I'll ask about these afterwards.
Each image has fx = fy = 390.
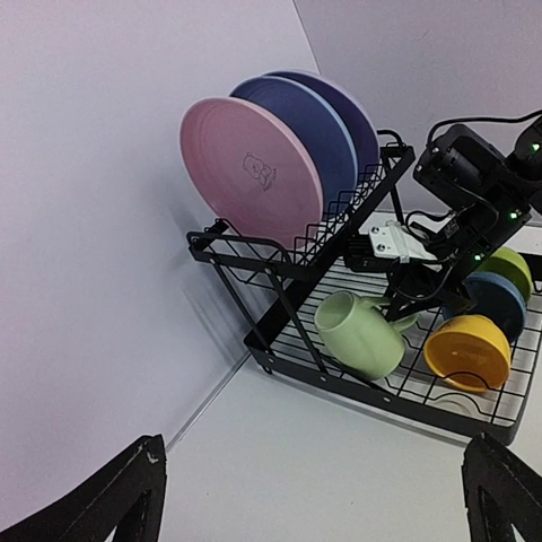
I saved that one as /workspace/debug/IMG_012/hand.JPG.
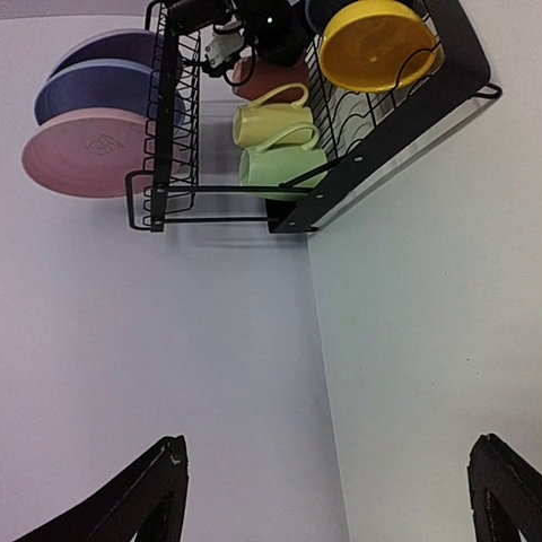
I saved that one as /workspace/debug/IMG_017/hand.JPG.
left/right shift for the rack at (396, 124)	56 mm right
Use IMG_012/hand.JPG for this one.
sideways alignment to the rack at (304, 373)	17 mm left
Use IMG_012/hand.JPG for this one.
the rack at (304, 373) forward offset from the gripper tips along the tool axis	340 mm
